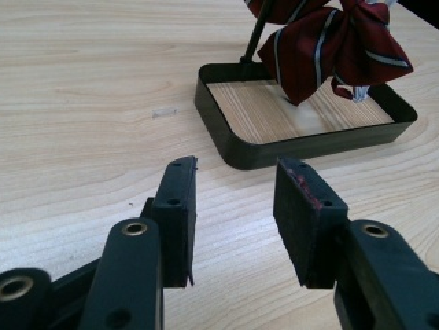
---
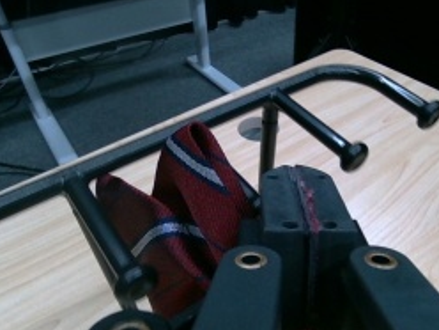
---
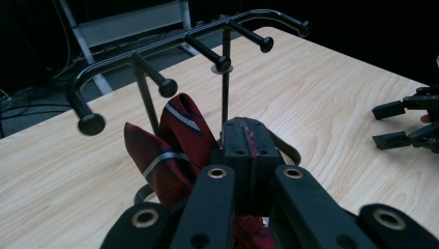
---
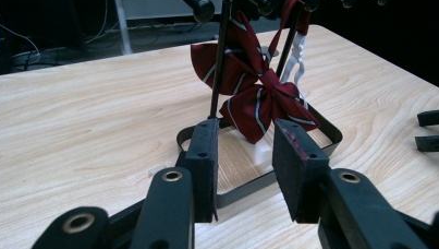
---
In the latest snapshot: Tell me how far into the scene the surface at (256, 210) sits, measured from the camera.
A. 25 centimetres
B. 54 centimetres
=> A
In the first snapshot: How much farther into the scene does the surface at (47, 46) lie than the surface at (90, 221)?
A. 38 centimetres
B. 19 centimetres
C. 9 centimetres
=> C
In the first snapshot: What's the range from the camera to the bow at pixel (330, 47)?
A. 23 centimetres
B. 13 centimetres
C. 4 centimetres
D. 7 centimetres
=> A
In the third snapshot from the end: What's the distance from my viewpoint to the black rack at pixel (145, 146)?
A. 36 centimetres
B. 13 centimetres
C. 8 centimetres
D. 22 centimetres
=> B
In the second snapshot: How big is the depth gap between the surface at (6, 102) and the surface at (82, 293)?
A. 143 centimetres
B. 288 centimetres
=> A
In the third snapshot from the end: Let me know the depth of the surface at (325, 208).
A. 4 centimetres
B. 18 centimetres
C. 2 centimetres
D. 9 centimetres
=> D
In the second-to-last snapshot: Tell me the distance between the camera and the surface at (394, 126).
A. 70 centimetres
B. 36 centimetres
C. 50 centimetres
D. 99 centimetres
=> B
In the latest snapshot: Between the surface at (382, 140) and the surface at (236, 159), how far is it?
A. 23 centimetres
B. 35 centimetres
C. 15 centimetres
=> A
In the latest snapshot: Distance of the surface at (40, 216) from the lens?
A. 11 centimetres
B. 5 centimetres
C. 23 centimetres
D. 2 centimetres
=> C
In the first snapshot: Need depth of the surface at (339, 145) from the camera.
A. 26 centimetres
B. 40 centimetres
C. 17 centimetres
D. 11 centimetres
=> A
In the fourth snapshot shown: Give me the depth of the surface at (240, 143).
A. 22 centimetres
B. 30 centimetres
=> B
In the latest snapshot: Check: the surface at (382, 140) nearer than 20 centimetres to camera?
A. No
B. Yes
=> A
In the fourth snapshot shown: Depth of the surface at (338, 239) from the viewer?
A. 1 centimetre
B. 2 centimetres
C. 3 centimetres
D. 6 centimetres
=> D
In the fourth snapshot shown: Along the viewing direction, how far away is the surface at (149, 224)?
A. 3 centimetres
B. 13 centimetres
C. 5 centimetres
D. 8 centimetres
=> C
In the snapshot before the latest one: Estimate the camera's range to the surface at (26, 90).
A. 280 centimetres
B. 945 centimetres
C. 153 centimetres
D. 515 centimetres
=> C
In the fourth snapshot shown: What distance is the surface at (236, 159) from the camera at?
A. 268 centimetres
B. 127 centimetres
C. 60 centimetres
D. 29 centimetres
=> D
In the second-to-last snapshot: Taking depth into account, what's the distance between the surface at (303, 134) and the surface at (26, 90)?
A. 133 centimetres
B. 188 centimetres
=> B
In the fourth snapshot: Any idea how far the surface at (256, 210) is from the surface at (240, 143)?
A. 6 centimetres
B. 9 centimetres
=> B
